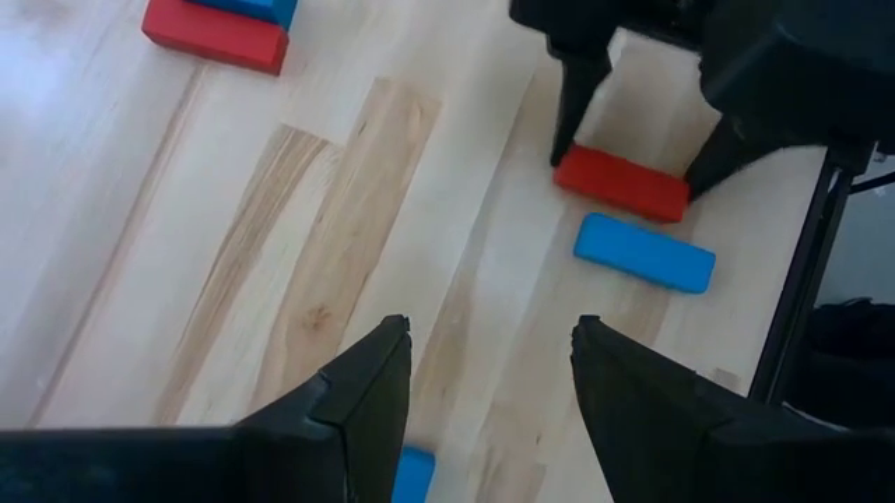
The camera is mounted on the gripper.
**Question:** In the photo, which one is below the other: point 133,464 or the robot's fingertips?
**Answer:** Point 133,464 appears below the robot's fingertips in the photo.

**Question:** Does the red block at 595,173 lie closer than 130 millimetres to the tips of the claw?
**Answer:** No

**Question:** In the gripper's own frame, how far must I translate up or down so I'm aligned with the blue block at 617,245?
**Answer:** The gripper should go 2.5 centimetres down.

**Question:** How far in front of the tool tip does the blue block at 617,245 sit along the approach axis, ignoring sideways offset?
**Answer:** 14.4 centimetres more.

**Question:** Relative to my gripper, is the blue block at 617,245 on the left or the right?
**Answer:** That's right.

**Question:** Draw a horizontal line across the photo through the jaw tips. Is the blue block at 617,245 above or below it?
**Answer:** In the photo, the blue block at 617,245 is above the jaw tips.

